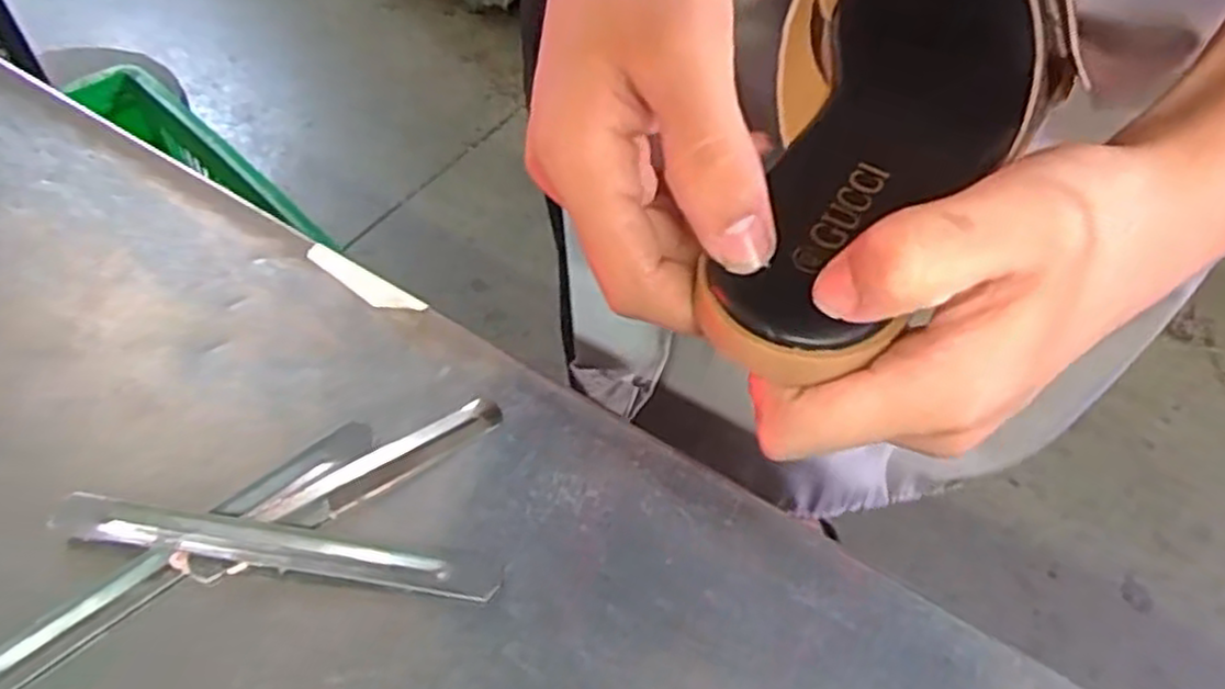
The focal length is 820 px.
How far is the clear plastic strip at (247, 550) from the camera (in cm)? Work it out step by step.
Edge pixels: (54, 513), (501, 582)
True size ≈ 11.7 cm
Apparent size = √((501 − 54)² + (582 − 513)²) = 452 px
Depth = focal length × true size ÷ apparent size = 820 × 11.7 ÷ 452 = 21.2 cm
